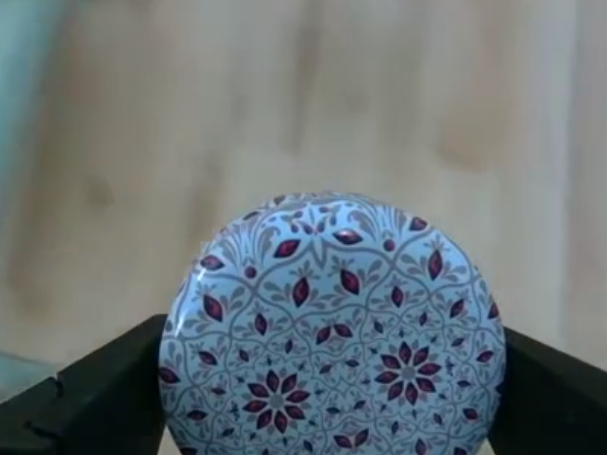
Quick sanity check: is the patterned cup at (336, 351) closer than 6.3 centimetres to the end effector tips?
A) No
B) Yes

B

